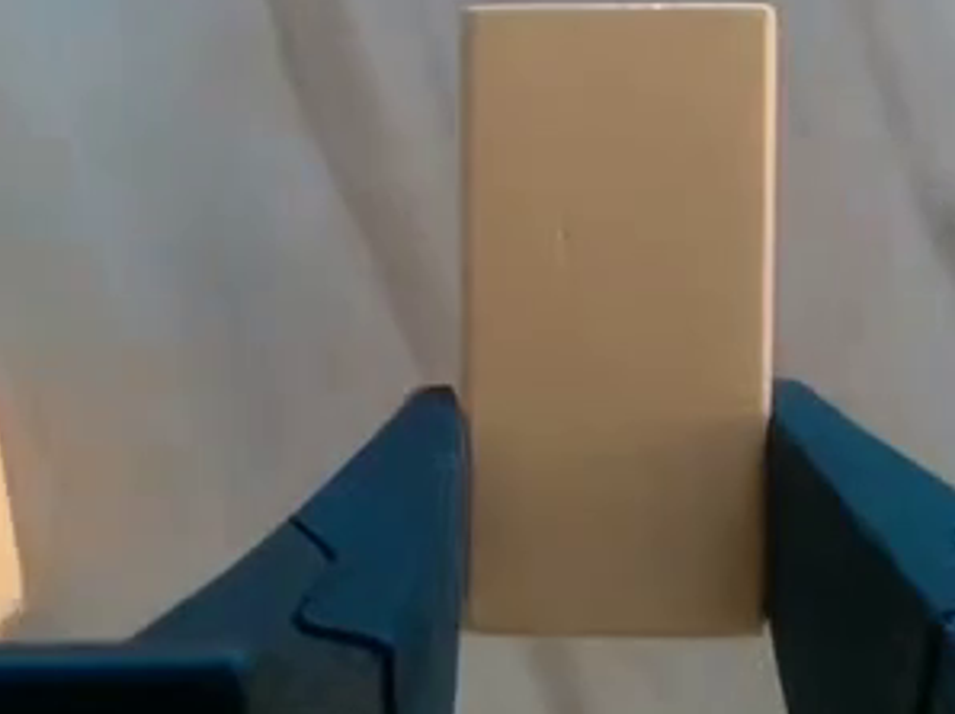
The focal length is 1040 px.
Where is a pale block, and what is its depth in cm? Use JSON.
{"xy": [620, 91], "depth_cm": 9.7}
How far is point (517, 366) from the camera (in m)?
0.097
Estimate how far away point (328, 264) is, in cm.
14.8
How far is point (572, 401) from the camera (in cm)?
9.7
